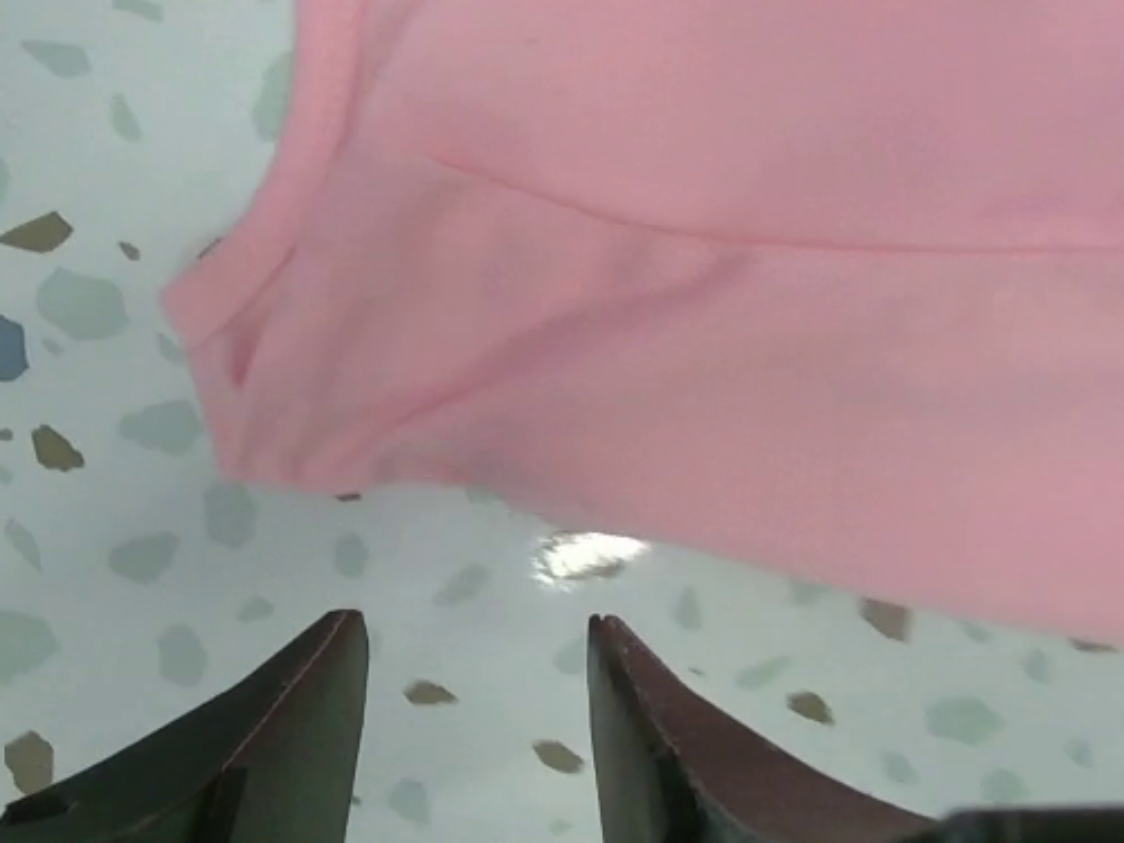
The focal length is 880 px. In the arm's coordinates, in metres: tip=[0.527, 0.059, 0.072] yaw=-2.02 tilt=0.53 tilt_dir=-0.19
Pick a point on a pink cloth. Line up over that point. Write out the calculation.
Pink cloth: at (790, 252)
Spot straight below the gripper: (522, 500)
Gap right in the image ≈ 0.056 m
Gap up in the image ≈ 0.058 m
Image right, in the arm's axes = (cos(yaw), sin(yaw)) = (cos(-2.02), sin(-2.02)) = (-0.434, -0.901)
Image up, in the arm's axes = (-sin(yaw), cos(yaw)) = (0.901, -0.434)
Move = gap right · image right + gap up · image up = 0.056 · (-0.434, -0.901) + 0.058 · (0.901, -0.434) = (0.028, -0.076) m
Target = tip + move = (0.527, 0.059) + (0.028, -0.076) = (0.555, -0.017) m
Distance to move = √(0.028² + (-0.076)²) = 0.081 m
Already lined up (within 0.02 m)? 0.081 ≥ 0.02, so no
